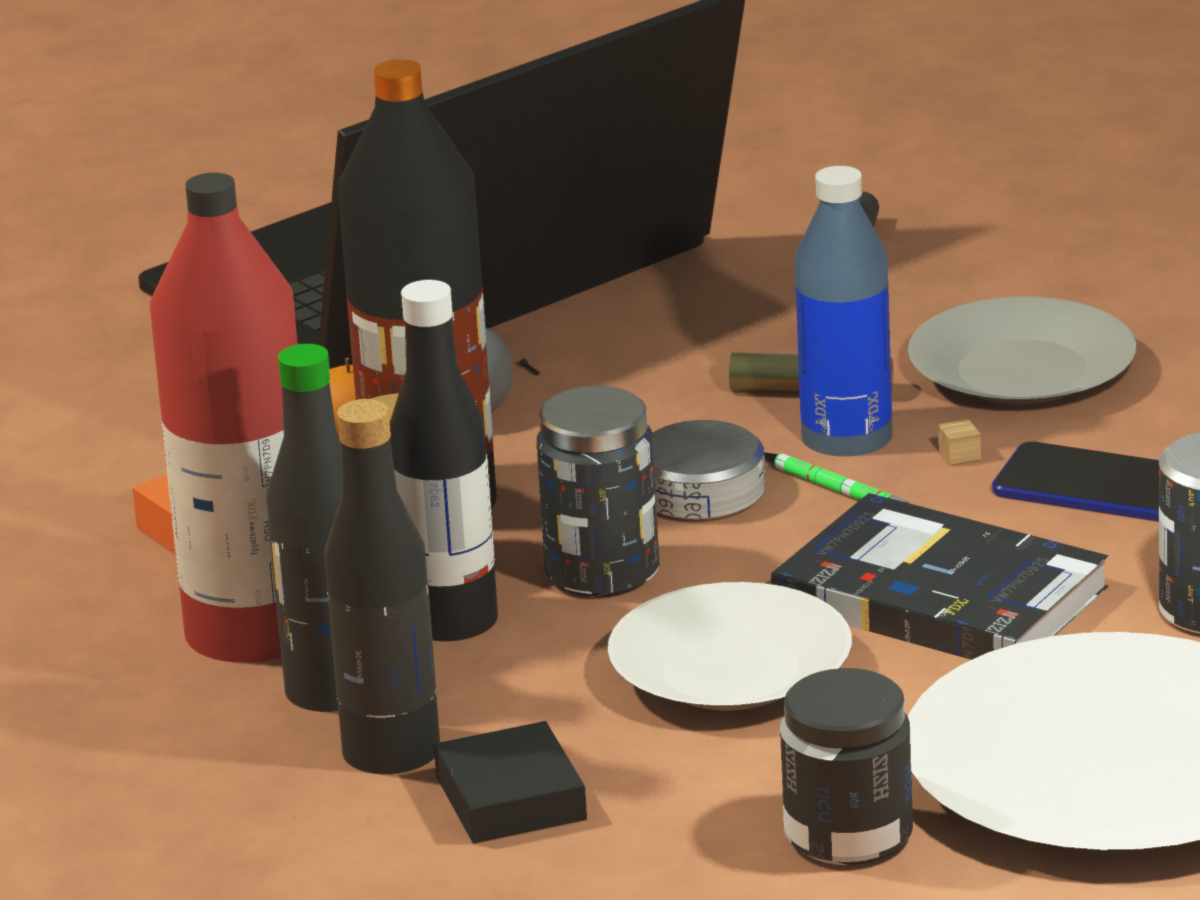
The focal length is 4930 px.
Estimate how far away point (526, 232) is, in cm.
345.2
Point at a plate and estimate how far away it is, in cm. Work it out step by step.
Position in the image: (728, 643)
Edges: (608, 646), (850, 646)
Apparent span = 850 − 608 = 242 px
Physical span ≈ 14.9 cm
Distance from the camera = focal length × physical span ÷ apparent span = 4930 × 14.9 ÷ 242 = 303.5 cm
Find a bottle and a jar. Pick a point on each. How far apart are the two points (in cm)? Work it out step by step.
Bottle: at (843, 323), depth ≈ 324.4 cm
Jar: at (846, 766), depth ≈ 280.9 cm
Difference in the image plane ≈ 26.5 cm
Depth difference = 324.4 − 280.9 = 43.5 cm
Distance = √(difference in the image plane² + depth difference²) = √(26.5² + 43.5²) = 50.9 cm
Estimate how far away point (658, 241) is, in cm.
355.5
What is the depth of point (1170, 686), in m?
2.99
